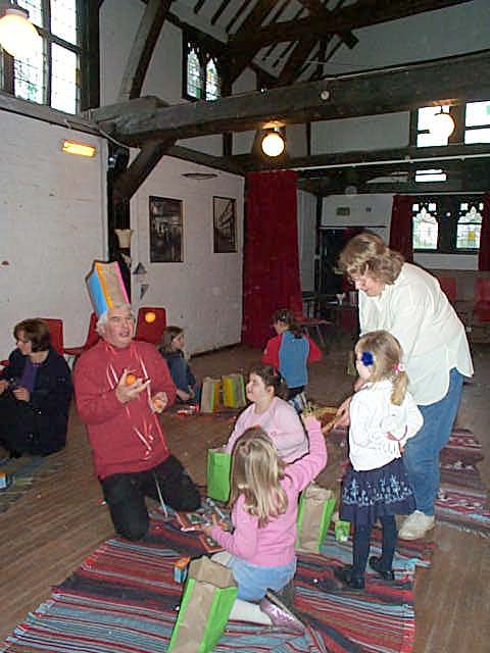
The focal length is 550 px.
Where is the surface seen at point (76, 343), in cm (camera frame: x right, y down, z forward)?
(-197, 20, 637)

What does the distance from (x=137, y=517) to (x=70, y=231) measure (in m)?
4.10

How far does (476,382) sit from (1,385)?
557 cm

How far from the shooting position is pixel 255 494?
2096mm

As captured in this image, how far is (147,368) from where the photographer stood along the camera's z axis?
3234 mm

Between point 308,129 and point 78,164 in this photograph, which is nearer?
point 78,164

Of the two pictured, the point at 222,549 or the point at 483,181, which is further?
the point at 483,181

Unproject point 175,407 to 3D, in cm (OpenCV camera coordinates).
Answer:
(-71, 82, 553)

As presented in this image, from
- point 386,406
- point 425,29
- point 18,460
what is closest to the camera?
point 386,406

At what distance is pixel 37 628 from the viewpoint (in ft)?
7.35

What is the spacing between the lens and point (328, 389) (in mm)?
6484

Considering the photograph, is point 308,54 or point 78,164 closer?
point 78,164

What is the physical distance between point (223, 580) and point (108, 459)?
120 centimetres

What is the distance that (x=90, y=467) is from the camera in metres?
3.97

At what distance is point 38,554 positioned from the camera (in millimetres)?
2803

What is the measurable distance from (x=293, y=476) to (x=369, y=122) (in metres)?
10.4

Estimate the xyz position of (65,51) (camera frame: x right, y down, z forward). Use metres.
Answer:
(-1.96, -3.01, 5.98)

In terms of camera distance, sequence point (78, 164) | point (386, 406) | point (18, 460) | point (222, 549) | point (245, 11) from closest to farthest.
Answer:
1. point (386, 406)
2. point (222, 549)
3. point (18, 460)
4. point (78, 164)
5. point (245, 11)

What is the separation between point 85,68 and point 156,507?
5102 mm

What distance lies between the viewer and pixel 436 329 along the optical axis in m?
2.74

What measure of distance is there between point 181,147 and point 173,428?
466cm

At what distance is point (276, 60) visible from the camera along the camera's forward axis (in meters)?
10.1

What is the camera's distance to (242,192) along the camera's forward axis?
968cm
